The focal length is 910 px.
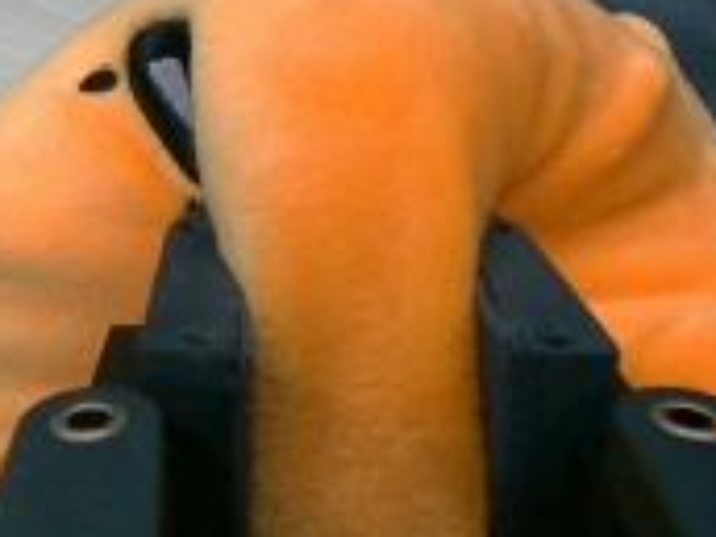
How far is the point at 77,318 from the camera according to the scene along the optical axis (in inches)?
3.87

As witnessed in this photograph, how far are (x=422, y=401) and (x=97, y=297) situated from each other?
39 mm

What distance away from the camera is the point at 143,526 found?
5.7 cm

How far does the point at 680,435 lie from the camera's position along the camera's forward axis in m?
0.070

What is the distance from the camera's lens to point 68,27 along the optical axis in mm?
528

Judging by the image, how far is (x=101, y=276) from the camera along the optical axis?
0.098 m

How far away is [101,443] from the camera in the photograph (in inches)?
2.54

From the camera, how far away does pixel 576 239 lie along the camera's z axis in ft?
0.403

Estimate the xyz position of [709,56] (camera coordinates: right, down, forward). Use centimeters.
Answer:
(58.1, -35.7, 155.9)

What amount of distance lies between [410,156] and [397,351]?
0.019 m

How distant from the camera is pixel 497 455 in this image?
0.080 metres

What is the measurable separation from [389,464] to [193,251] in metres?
0.027

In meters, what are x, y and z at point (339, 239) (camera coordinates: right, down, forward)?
(-0.002, -0.003, 0.084)

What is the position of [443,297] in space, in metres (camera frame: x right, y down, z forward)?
(0.008, 0.003, 0.085)

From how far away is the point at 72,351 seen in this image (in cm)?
9.9

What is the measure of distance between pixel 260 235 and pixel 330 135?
0.012 m
